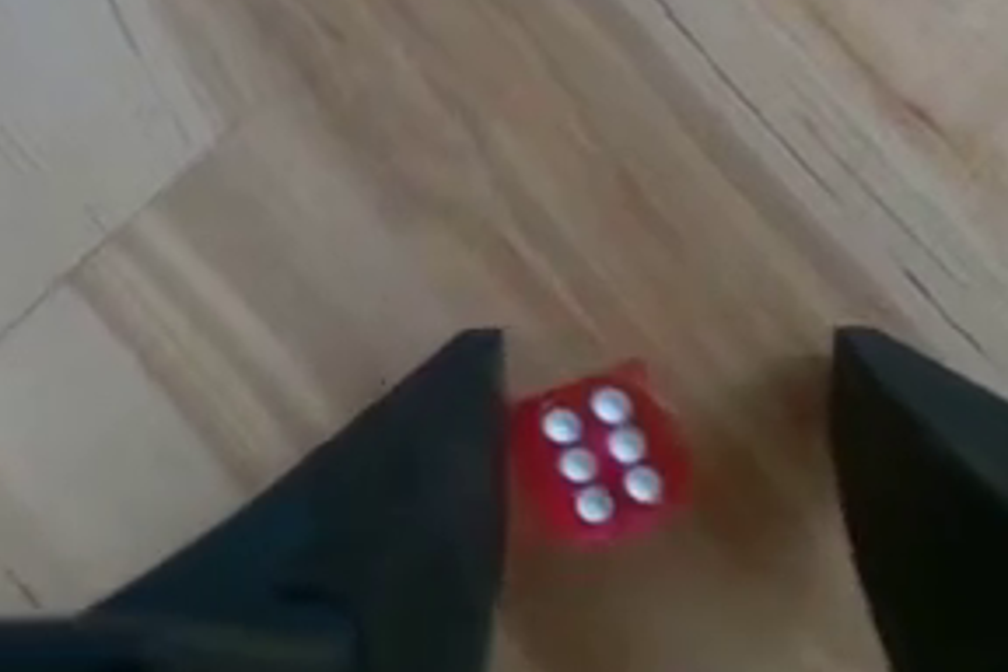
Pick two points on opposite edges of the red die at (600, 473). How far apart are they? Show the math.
Physical span ≈ 1.5 cm
Edge pixels: (570, 381), (622, 537)
Span in pixels = √((622 - 570)² + (537 - 381)²) = 164 px
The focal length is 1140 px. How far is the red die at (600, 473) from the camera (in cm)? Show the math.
Depth = focal length × physical span / span in pixels = 1140 × 1.5 / 164 = 10.4 cm
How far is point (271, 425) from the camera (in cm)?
11.1
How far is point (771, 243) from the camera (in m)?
0.114
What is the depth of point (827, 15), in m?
0.117
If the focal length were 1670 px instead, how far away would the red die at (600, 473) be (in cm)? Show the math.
Depth = focal length × physical span / span in pixels = 1670 × 1.5 / 164 = 15.3 cm
